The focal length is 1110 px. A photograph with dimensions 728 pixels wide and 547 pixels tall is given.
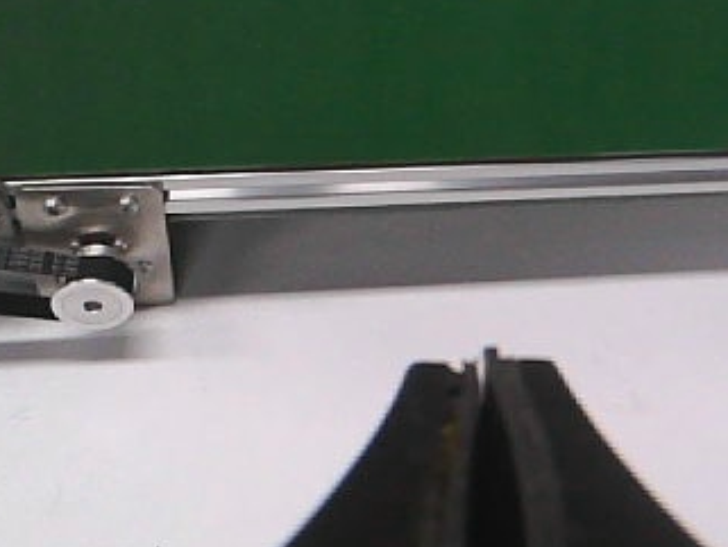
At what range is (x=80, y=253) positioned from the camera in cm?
41.3

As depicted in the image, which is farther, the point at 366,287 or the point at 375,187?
the point at 366,287

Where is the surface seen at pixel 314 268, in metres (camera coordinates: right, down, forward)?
(-0.020, -0.002, 0.465)

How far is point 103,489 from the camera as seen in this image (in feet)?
1.323

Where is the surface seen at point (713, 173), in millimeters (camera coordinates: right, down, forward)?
(134, -38, 415)

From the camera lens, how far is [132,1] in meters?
0.462

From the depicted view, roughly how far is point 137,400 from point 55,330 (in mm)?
46

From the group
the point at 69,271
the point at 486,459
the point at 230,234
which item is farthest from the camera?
the point at 230,234

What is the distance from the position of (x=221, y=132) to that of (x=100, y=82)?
5.4 cm

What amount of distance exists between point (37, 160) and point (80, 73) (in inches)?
1.83

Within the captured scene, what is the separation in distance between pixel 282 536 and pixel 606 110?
197 mm

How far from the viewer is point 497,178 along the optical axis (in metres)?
0.411

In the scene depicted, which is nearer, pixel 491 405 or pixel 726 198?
pixel 491 405

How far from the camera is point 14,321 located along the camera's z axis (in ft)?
1.464

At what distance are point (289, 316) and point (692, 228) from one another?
178 mm

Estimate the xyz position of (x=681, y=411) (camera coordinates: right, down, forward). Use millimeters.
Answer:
(121, 53, 421)

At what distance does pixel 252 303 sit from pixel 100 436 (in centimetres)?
7.6

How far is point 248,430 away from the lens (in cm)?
41.7

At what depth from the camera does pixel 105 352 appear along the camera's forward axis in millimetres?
437

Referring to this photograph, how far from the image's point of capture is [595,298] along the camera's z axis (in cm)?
45.5

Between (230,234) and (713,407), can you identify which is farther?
(230,234)

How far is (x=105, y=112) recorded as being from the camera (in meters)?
0.420

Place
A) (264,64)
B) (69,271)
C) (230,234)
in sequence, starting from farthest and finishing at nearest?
(230,234) > (264,64) > (69,271)
